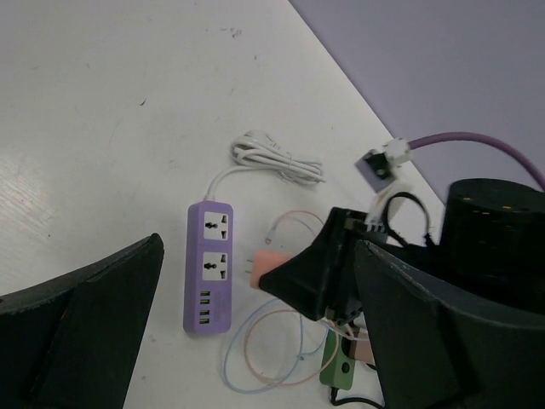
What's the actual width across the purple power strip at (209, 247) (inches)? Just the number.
2.2
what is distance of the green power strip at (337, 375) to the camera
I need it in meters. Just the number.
0.501
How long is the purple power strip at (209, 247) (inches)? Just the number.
6.2
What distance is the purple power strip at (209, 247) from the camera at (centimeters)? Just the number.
40.4
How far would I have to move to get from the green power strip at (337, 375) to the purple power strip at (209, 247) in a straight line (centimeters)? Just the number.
28.8
